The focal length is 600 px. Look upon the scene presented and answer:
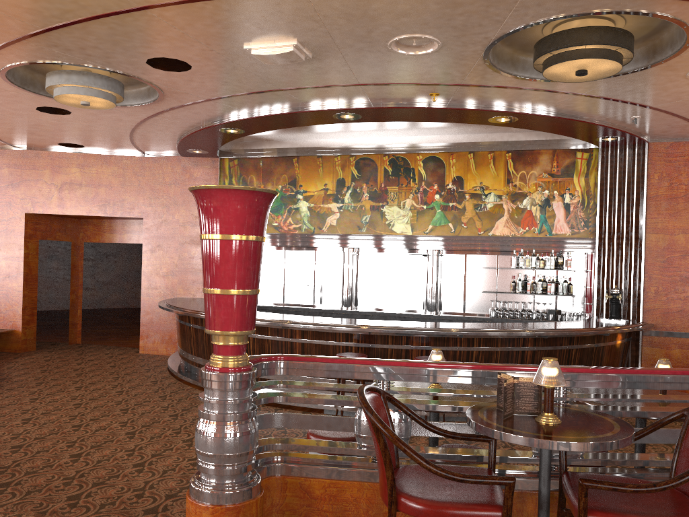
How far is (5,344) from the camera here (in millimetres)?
10486

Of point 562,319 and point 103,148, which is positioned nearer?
point 562,319

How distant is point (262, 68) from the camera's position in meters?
5.82

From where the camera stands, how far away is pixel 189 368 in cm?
869

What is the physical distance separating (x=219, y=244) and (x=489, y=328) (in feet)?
15.8

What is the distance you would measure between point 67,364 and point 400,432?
26.8 feet

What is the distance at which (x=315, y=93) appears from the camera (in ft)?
21.8

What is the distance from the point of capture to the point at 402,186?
969 cm

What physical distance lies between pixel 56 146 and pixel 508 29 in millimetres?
8400

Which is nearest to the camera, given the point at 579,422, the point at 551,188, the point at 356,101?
the point at 579,422

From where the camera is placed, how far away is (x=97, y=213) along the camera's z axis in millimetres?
10660

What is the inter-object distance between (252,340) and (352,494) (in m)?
4.79

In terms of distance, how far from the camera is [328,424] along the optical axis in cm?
286

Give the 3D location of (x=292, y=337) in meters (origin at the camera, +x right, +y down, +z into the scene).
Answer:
(-0.62, 0.84, 7.10)

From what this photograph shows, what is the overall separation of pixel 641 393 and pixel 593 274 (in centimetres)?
540

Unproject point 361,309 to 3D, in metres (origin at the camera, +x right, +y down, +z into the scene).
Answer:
(0.28, 0.71, 9.82)

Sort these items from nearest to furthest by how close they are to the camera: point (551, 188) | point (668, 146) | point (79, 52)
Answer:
point (79, 52)
point (668, 146)
point (551, 188)

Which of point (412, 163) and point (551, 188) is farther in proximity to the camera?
point (412, 163)

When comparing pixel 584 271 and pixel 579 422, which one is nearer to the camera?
pixel 579 422

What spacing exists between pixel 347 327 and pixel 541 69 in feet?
10.7

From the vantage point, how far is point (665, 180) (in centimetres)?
829

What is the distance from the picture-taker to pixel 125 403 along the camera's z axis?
23.1 ft

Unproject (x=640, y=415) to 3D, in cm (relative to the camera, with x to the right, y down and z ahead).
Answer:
(137, 69, 276)
